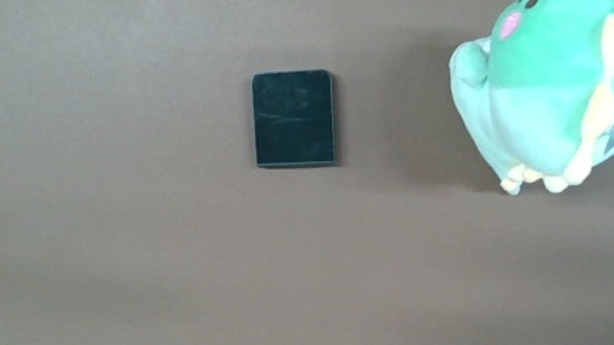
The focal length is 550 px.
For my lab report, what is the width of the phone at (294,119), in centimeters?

about 7.2 centimeters

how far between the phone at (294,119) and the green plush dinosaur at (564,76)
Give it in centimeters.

about 24.1 centimeters

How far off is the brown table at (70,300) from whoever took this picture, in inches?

about 22.1 inches

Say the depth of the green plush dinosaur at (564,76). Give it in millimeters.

about 312 millimeters

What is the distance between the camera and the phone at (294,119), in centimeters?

about 49.1 centimeters

